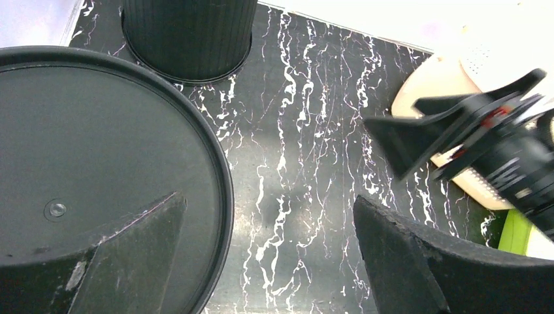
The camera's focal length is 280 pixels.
The distance between the lens and pixel (265,55) is 58 centimetres.
The distance between the lens and pixel (216,271) is 20 centimetres.
The distance between the lens and pixel (224,238) is 21 centimetres.
The distance between the lens and pixel (428,189) is 60 centimetres.
The distance between the lens and pixel (138,97) is 22 centimetres.
